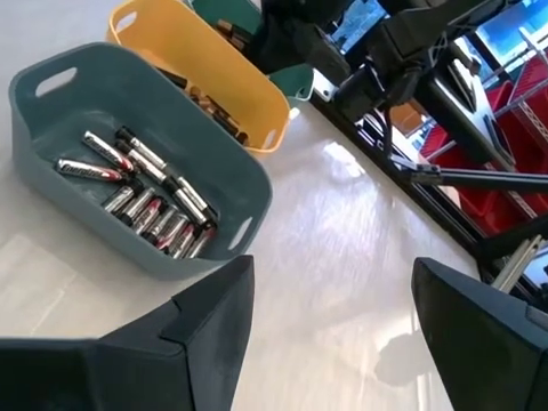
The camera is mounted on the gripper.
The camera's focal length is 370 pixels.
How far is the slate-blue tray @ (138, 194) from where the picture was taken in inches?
10.5 in
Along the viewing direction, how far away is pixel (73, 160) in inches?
9.9 in
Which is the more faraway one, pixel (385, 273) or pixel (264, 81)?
pixel (385, 273)
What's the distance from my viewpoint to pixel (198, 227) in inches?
11.2 in
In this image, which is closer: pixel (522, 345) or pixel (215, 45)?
pixel (522, 345)
